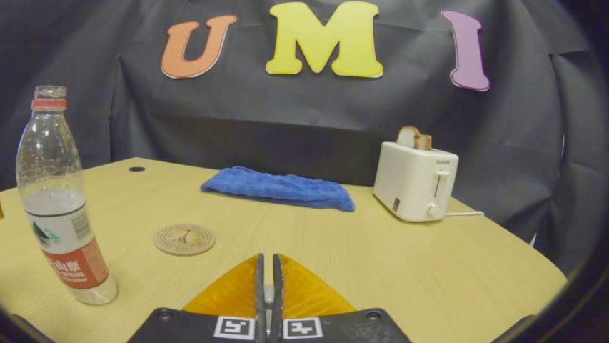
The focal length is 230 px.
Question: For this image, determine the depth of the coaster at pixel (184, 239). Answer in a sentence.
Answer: From the viewpoint of this photo, the coaster at pixel (184, 239) is 28.5 centimeters away.

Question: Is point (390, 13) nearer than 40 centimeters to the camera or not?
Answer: no

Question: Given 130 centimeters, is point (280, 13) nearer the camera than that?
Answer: yes

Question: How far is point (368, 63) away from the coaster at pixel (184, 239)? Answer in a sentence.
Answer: The estimated distance from the coaster at pixel (184, 239) to point (368, 63) is 66.8 centimeters.

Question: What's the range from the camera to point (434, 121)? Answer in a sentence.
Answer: Measured from the camera, point (434, 121) is 58.0 centimeters away.

